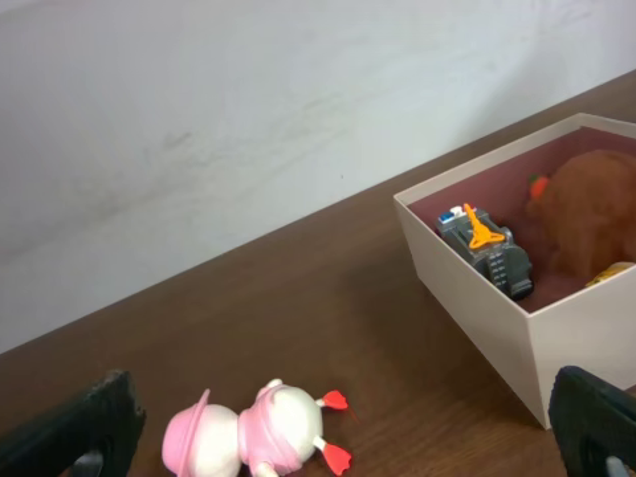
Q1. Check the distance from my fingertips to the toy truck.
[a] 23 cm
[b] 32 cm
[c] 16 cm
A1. a

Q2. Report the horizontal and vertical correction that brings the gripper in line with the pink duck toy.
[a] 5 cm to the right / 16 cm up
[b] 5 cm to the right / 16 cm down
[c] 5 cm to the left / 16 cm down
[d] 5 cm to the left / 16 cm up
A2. c

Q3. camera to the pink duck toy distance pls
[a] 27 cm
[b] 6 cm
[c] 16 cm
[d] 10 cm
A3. a

